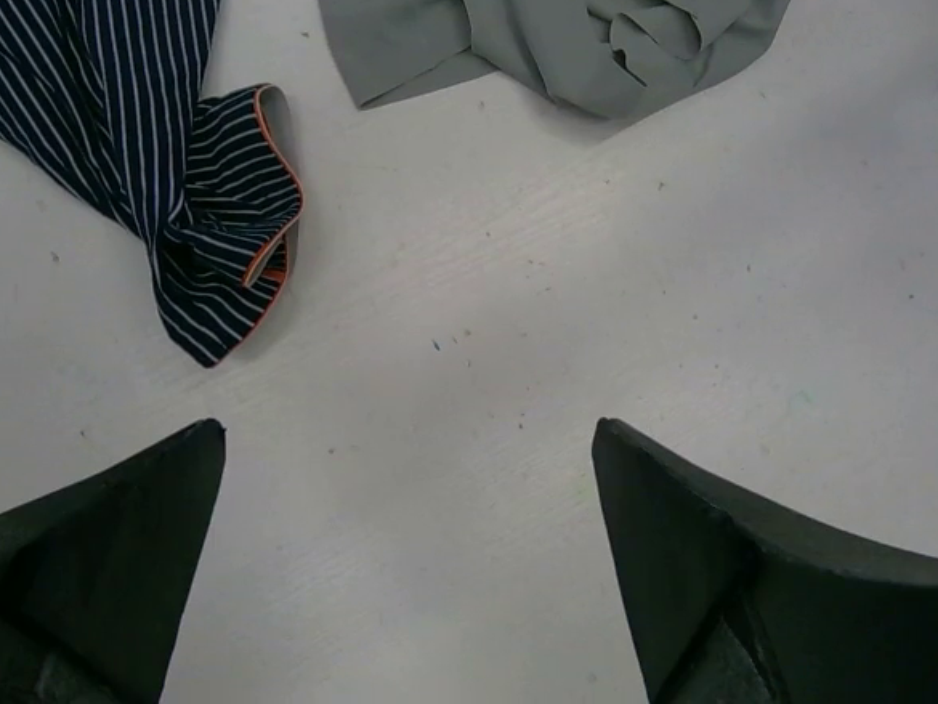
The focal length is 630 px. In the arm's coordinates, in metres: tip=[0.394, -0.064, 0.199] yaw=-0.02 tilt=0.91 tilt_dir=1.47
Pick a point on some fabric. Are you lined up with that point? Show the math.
Fabric: at (66, 39)
Going straight down, the gripper lands at: (391, 391)
Gap right in the image ≈ -0.162 m
Gap up in the image ≈ 0.174 m
Image right, in the arm's axes = (cos(yaw), sin(yaw)) = (cos(-0.02), sin(-0.02)) = (1.000, -0.020)
Image up, in the arm's axes = (-sin(yaw), cos(yaw)) = (0.020, 1.000)
Move = gap right × image right + gap up × image up = -0.162 × (1.000, -0.020) + 0.174 × (0.020, 1.000) = (-0.159, 0.177) m
Target = tip + move = (0.394, -0.064) + (-0.159, 0.177) = (0.235, 0.113) m
Distance to move = √((-0.159)² + 0.177²) = 0.238 m
Lined up (within 0.02 m)? 0.238 ≥ 0.02, so no
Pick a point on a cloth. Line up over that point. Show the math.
Cloth: at (614, 26)
Going straight down, the gripper lands at: (391, 391)
Gap right in the image ≈ 0.124 m
Gap up in the image ≈ 0.206 m
Image right, in the arm's axes = (cos(yaw), sin(yaw)) = (cos(-0.02), sin(-0.02)) = (1.000, -0.020)
Image up, in the arm's axes = (-sin(yaw), cos(yaw)) = (0.020, 1.000)
Move = gap right × image right + gap up × image up = 0.124 × (1.000, -0.020) + 0.206 × (0.020, 1.000) = (0.128, 0.204) m
Target = tip + move = (0.394, -0.064) + (0.128, 0.204) = (0.522, 0.140) m
Distance to move = √(0.128² + 0.204²) = 0.241 m
Lined up before the move (within 0.02 m)? 0.241 ≥ 0.02, so no
